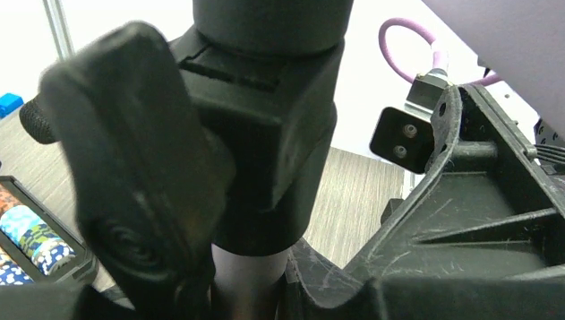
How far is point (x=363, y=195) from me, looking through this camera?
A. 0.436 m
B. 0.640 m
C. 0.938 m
B.
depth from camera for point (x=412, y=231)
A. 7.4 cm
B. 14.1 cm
B.
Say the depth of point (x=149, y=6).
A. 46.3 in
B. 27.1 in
B.
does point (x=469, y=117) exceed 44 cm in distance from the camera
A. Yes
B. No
B.
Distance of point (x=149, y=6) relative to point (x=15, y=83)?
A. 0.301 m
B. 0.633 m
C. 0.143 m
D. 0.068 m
A.
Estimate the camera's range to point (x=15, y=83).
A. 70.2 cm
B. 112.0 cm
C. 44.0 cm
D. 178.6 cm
A.
